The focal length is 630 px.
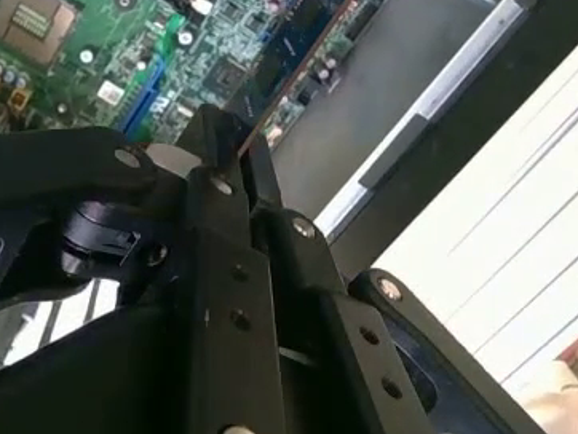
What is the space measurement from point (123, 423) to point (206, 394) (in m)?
0.01

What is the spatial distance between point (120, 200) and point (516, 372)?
521 mm

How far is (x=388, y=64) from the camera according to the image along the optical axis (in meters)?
0.31

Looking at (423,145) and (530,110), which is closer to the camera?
(423,145)

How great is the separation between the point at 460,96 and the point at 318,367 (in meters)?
0.15

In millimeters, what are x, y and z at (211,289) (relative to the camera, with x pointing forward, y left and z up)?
(84, 10, -10)

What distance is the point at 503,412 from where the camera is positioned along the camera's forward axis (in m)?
0.10

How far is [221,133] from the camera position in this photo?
0.14 meters

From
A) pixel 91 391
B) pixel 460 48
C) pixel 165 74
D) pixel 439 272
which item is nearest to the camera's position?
pixel 91 391

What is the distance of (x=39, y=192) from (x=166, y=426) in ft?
0.13

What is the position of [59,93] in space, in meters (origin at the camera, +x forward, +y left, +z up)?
(0.353, 0.134, 0.073)

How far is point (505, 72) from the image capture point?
0.21 m

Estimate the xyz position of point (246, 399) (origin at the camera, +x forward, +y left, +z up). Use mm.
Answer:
(71, 5, -20)

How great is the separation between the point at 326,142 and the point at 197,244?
9.52 inches

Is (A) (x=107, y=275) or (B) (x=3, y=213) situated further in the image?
(A) (x=107, y=275)

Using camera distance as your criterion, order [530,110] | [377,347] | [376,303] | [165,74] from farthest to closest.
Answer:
[530,110]
[165,74]
[376,303]
[377,347]

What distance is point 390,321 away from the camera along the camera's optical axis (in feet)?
0.37

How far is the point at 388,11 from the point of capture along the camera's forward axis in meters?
0.34

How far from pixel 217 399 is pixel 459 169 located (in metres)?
0.17

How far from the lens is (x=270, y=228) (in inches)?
4.78

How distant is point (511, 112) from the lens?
216 millimetres

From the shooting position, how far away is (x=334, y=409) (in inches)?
3.29

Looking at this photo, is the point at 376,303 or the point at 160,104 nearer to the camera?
the point at 376,303
